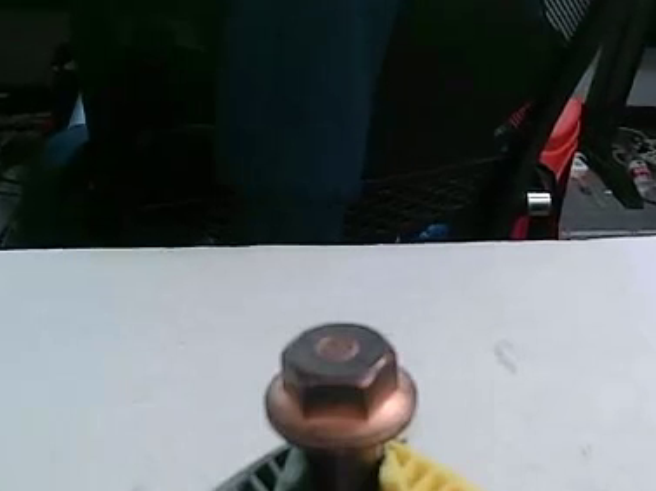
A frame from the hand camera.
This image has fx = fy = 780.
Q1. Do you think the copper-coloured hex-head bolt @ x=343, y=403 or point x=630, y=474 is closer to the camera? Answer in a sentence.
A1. Of point x=630, y=474 and the copper-coloured hex-head bolt @ x=343, y=403, the one nearer the lens is the copper-coloured hex-head bolt @ x=343, y=403.

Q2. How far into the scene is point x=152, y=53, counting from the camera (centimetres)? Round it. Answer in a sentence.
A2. Point x=152, y=53 has a depth from the camera of 76 cm.

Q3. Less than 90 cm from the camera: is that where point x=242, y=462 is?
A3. Yes.

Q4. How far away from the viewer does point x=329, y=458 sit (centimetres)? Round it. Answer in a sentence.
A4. The camera is separated from point x=329, y=458 by 11 cm.

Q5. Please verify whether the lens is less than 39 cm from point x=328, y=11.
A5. No.

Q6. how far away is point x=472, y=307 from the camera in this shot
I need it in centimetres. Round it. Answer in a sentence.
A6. Along the camera's viewing axis, point x=472, y=307 is 47 cm out.

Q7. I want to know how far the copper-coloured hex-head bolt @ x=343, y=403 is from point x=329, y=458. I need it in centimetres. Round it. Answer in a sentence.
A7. Point x=329, y=458 lies at a distance from the copper-coloured hex-head bolt @ x=343, y=403 of about 1 cm.

